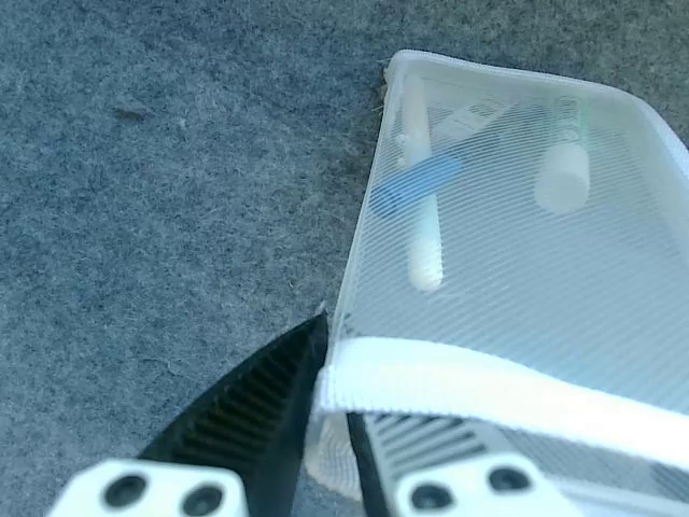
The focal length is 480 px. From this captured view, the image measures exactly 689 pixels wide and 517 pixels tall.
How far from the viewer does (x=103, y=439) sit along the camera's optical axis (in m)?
0.276

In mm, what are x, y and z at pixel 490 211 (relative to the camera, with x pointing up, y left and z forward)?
(24, -75, 249)

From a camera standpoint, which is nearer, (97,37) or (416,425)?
(416,425)

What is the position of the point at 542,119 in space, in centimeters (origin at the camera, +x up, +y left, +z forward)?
(7.5, -10.8, 26.3)

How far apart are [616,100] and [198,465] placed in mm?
271

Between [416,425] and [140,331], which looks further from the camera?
[140,331]

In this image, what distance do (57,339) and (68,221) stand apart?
0.221ft

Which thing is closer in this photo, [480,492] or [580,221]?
[480,492]

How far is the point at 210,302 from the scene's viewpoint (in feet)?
0.899

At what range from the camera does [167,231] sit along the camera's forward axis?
0.271 meters

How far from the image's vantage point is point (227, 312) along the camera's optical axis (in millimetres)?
274

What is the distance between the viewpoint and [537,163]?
258mm

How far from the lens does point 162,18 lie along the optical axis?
25.5cm

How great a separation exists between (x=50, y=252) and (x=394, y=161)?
0.646ft

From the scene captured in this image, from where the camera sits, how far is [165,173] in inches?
10.55

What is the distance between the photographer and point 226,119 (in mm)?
261

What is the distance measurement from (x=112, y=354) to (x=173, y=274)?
0.190 ft
